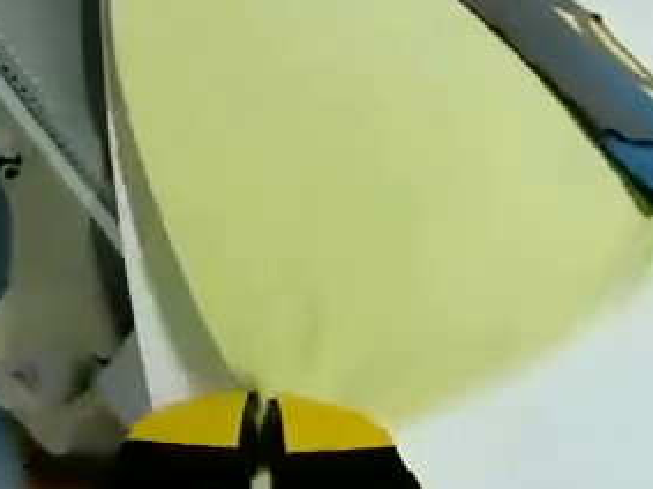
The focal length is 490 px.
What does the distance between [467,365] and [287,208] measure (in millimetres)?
86

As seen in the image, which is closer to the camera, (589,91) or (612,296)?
(612,296)

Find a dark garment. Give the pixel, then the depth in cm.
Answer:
(596, 68), 32.4 cm

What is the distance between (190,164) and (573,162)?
7.86 inches

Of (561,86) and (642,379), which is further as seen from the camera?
(561,86)

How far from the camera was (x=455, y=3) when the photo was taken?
13.03 inches

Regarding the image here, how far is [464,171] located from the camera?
0.708ft

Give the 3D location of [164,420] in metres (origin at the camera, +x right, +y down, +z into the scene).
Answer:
(-0.032, 0.037, 0.093)

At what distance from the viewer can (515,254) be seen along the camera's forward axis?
0.636ft

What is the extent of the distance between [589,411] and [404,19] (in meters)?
0.252

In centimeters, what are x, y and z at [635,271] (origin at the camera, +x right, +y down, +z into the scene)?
(15.1, 1.8, 20.5)

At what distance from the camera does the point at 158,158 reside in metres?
0.179

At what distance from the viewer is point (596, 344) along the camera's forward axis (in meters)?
0.178

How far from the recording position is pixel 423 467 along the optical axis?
0.450ft

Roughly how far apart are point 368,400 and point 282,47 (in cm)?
18.3

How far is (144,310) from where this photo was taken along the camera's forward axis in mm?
148

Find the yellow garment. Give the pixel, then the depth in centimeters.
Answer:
(365, 171), 20.0 centimeters

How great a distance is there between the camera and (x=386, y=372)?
0.150 metres

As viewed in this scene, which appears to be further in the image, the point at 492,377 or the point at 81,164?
the point at 81,164
